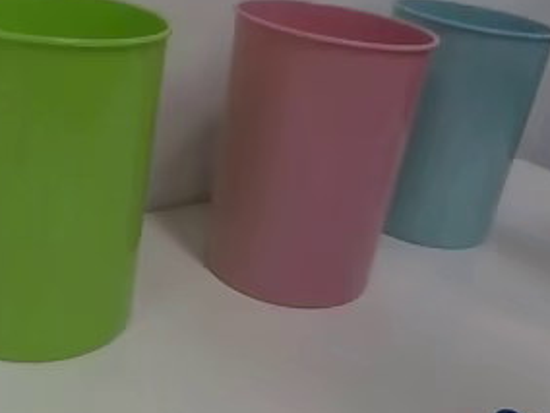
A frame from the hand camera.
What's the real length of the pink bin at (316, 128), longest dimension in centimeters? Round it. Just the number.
25

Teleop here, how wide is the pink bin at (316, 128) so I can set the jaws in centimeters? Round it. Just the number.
13

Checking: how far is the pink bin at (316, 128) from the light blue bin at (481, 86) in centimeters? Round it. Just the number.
21

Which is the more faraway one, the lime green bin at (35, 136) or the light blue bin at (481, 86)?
light blue bin

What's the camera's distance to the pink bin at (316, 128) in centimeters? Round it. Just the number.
53

